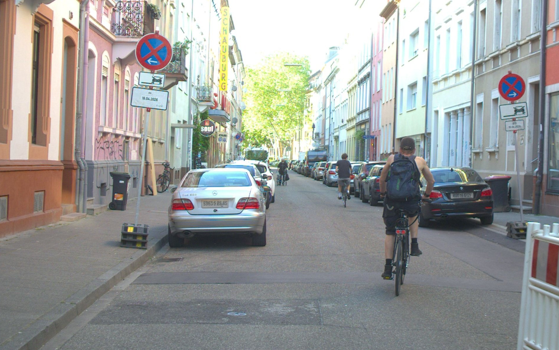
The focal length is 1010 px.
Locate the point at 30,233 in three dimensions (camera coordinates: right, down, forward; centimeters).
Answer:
(-407, 95, 1643)

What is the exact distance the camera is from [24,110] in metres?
16.6

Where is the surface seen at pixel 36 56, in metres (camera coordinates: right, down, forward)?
(-4.15, -2.01, 17.13)

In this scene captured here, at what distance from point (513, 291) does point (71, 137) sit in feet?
38.6

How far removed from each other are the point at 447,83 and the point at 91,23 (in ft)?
88.1

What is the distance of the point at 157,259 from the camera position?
15.7m

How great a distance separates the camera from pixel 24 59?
16.4 metres

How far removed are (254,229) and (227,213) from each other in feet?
1.79

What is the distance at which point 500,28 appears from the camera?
116ft

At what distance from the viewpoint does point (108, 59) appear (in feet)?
79.8

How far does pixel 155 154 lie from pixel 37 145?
17.6 meters

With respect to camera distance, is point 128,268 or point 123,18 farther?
point 123,18

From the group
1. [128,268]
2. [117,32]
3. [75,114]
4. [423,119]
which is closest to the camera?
[128,268]

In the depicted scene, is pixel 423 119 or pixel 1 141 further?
pixel 423 119

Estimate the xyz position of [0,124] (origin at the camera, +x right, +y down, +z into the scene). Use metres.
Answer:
(-4.41, -0.80, 15.92)

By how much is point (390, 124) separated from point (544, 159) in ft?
120

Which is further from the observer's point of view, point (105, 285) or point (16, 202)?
point (16, 202)

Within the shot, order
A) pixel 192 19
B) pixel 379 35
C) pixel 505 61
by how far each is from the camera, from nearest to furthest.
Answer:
1. pixel 505 61
2. pixel 192 19
3. pixel 379 35

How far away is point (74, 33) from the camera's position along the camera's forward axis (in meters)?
20.3

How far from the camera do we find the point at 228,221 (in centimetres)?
1689

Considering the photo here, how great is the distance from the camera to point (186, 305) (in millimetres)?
10390

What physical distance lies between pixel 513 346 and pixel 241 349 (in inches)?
92.5

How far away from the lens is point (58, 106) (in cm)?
1908
